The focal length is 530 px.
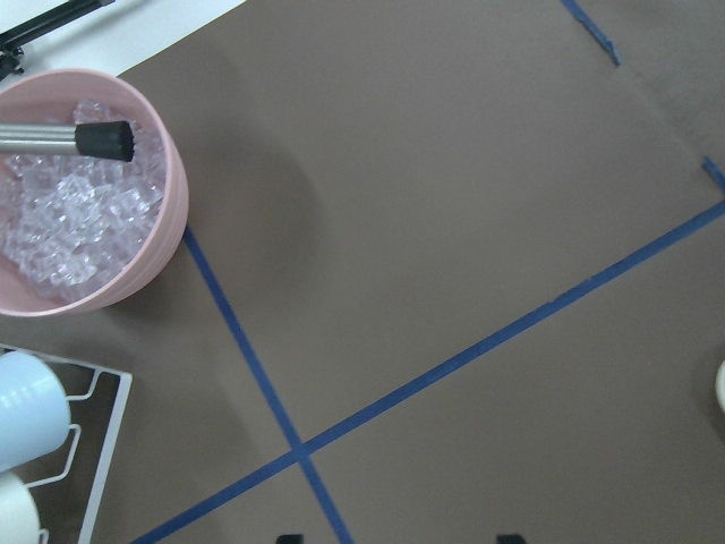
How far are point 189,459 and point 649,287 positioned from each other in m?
0.389

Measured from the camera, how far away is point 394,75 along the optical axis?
1.554 feet

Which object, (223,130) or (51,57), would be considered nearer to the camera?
(223,130)

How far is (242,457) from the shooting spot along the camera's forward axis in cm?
42.3

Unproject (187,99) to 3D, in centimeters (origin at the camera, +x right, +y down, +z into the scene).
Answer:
(-16.6, -16.7, 49.9)

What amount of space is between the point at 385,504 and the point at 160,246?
0.847 feet

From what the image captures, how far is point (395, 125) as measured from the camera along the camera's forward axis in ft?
1.521

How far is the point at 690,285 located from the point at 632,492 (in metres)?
0.161

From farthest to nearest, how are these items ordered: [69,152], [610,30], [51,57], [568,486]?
[51,57] > [610,30] > [568,486] > [69,152]

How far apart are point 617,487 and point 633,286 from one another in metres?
0.151

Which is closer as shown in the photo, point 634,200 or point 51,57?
point 634,200

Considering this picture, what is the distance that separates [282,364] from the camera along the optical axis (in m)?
0.434

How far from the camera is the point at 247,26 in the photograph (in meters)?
0.506

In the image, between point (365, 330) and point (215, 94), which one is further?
point (215, 94)

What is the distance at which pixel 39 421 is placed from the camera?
1.117ft

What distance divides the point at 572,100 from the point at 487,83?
7.3 centimetres

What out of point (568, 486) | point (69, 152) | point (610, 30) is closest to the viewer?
point (69, 152)

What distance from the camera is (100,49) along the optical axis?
1.746ft

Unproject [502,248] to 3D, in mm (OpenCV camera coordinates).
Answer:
(113, -21, 429)

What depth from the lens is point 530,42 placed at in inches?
18.20

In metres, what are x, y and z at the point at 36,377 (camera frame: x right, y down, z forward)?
(-0.214, 0.068, 0.345)

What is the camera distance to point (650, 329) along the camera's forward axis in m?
0.401

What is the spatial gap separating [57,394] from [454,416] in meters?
0.282
